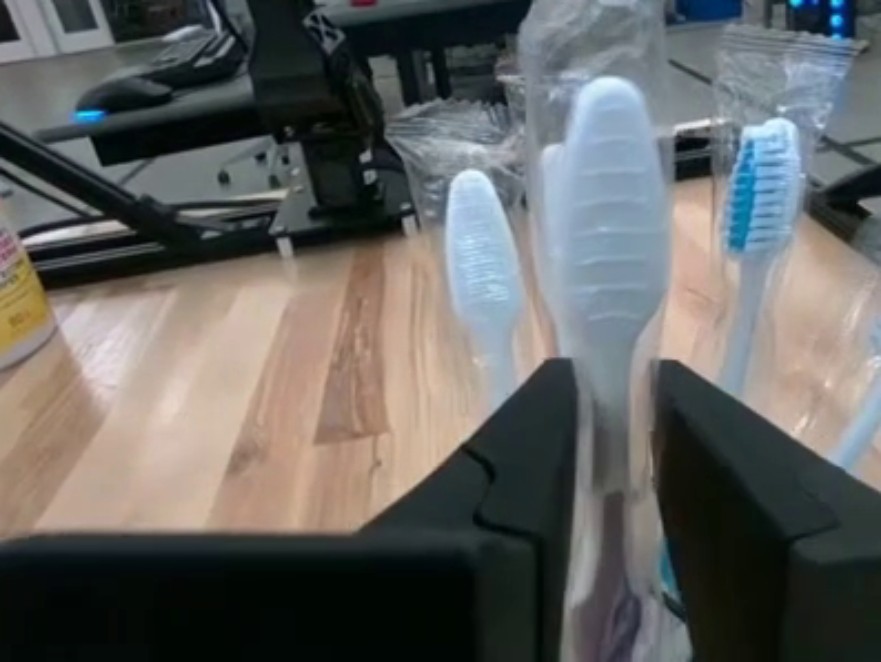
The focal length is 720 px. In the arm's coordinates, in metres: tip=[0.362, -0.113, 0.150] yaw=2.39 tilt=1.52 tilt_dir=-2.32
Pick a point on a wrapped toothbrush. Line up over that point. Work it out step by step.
Wrapped toothbrush: at (615, 216)
Spot straight below the gripper: (612, 385)
Offset right in the picture ≈ 0.003 m
Offset up in the picture ≈ -0.004 m
Picture right, in the arm's axes = (cos(yaw), sin(yaw)) = (cos(2.39), sin(2.39)) = (-0.731, 0.683)
Picture up, in the arm's axes = (-sin(yaw), cos(yaw)) = (-0.683, -0.731)
Move = offset right × picture right + offset up × picture up = 0.003 × (-0.731, 0.683) + (-0.004) × (-0.683, -0.731) = (0.001, 0.005) m
Goal = tip + move = (0.362, -0.113) + (0.001, 0.005) = (0.363, -0.108) m
Length of the move = √(0.001² + 0.005²) = 0.005 m
Lined up to begin with (within 0.02 m)? 0.005 < 0.02, so yes
